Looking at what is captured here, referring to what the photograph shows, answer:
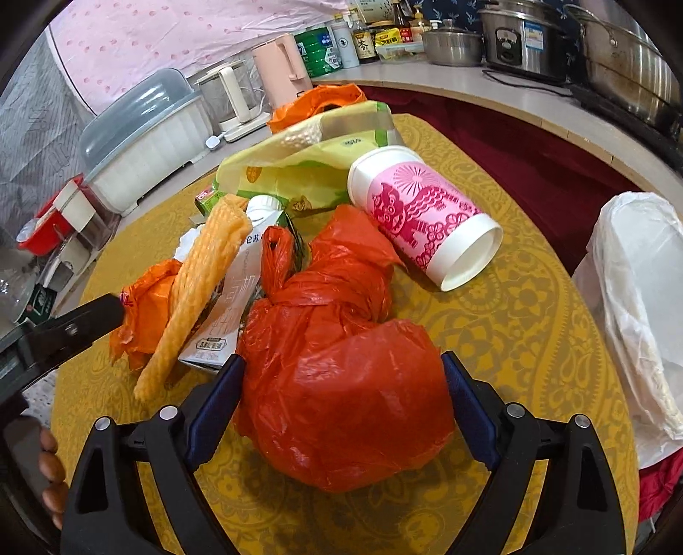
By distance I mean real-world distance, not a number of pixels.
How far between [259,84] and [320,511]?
93.0 cm

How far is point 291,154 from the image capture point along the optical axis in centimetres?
15.3

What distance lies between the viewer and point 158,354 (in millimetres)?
122

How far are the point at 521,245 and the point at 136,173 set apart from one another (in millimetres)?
783

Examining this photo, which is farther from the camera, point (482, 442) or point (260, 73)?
point (260, 73)

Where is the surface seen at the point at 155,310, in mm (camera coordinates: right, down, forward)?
(-116, 15, 132)

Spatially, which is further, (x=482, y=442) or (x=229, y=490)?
(x=229, y=490)

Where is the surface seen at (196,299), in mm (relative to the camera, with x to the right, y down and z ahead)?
(-78, 7, 125)

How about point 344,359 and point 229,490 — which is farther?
point 229,490

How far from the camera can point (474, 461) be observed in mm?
97

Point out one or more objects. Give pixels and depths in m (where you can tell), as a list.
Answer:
- white bag-lined bin (640, 299)
- yellow-green bag (299, 171): 0.176 m
- milk carton (239, 299): 0.142 m
- knotted red plastic bag (342, 384): 0.081 m
- pink-and-white paper cup (421, 218): 0.130 m

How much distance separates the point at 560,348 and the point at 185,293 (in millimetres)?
214

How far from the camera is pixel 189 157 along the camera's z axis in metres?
0.558

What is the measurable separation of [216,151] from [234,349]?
66.4cm

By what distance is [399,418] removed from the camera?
0.082 metres

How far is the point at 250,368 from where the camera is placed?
0.097 meters

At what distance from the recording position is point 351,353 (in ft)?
0.290

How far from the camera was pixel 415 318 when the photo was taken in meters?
0.152
